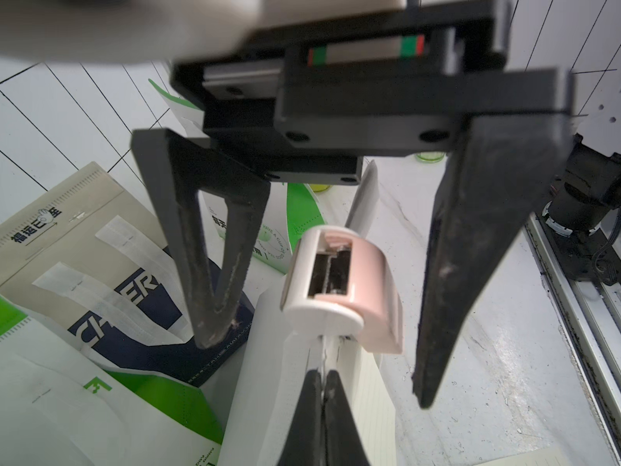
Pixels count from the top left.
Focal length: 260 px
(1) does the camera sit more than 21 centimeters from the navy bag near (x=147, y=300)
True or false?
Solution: true
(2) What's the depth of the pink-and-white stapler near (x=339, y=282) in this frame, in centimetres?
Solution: 8.0
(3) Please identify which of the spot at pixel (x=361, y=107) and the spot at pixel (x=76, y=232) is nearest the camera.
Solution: spot at pixel (x=361, y=107)
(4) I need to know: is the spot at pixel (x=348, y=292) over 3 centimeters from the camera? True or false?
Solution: true
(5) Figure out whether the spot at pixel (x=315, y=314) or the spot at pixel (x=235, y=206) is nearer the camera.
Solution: spot at pixel (x=315, y=314)
